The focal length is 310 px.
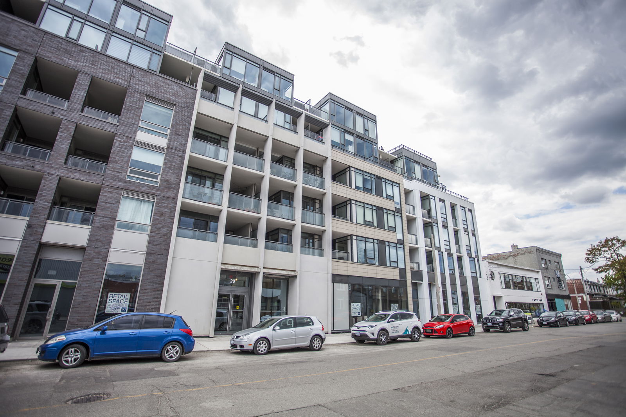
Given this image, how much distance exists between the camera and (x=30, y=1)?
58.7 feet

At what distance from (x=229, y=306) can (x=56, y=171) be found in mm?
11501

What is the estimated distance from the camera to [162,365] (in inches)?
389

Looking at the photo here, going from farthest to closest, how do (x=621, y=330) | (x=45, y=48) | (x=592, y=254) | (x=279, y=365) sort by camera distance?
(x=592, y=254)
(x=621, y=330)
(x=45, y=48)
(x=279, y=365)

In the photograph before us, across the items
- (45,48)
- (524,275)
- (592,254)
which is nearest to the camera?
(45,48)

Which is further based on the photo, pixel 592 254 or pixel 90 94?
pixel 592 254

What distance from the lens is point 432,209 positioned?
34688 mm

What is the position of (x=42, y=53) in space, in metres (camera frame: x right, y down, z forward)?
(-14.24, -8.17, 16.27)

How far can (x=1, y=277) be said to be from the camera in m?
13.6

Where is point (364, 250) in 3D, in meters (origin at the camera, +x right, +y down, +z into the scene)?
(4.28, 3.44, 25.53)

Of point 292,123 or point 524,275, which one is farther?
point 524,275

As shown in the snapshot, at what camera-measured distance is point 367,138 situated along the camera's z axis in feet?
99.9

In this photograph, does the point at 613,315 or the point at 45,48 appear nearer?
the point at 45,48

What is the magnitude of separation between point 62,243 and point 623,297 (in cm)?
4876

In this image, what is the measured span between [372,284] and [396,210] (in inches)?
322

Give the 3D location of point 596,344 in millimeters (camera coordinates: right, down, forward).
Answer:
(13711, 6576, 14945)

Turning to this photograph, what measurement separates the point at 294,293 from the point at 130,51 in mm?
18504

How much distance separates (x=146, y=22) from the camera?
20062 mm

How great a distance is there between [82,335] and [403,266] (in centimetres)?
2438

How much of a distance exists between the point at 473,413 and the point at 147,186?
17670 mm

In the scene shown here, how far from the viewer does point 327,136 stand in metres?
26.4

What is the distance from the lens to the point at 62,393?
650 centimetres

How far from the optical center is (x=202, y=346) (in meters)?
14.3
